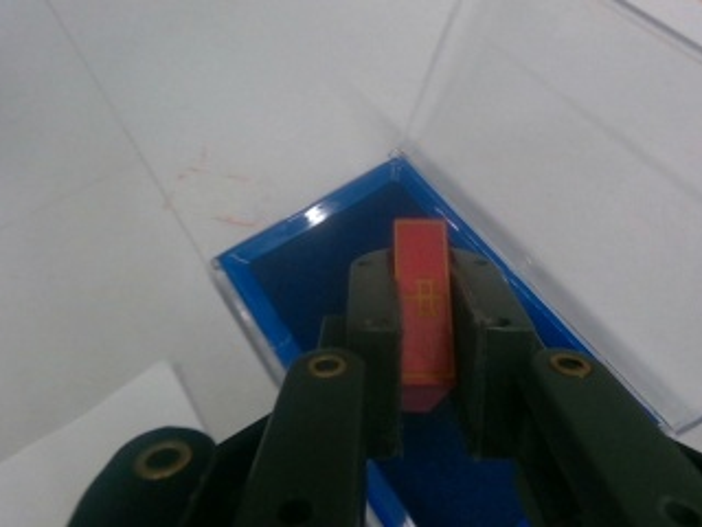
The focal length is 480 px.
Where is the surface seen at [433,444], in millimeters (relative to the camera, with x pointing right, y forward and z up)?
(24, 139, -53)

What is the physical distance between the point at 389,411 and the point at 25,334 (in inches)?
6.52

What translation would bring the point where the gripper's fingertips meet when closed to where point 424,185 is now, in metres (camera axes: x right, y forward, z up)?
(0.014, 0.071, 0.036)

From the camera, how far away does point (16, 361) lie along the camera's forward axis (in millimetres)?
179

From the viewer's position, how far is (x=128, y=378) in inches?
6.80

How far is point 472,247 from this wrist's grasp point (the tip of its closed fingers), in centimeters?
6.4

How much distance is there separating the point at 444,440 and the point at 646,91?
0.197m

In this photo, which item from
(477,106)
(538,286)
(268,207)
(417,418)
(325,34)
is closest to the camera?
(417,418)

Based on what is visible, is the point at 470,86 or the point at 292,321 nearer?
the point at 292,321

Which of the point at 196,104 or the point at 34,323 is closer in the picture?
the point at 34,323

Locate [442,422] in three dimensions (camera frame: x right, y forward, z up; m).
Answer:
(0.027, 0.141, -0.048)

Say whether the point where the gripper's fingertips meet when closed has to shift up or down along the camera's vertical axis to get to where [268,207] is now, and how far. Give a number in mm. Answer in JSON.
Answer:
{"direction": "up", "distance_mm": 30}

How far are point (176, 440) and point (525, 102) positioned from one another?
21.8 centimetres

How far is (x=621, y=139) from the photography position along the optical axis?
209mm

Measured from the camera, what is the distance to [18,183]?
0.722ft

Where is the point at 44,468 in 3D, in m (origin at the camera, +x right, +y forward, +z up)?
(-0.099, 0.160, -0.067)

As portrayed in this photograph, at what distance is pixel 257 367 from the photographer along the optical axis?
0.170m

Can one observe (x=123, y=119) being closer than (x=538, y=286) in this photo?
No

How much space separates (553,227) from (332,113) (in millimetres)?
115

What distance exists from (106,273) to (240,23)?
159 mm

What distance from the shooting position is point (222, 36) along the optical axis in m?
0.262

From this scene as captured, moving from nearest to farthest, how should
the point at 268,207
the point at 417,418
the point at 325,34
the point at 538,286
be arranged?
the point at 417,418, the point at 538,286, the point at 268,207, the point at 325,34

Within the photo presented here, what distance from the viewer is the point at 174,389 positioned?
168mm

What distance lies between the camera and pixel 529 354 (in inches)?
2.89

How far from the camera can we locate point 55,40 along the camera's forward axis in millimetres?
269

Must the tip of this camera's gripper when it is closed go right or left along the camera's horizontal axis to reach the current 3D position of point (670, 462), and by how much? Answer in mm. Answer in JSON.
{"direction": "right", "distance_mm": 20}

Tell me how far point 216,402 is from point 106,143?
0.139m
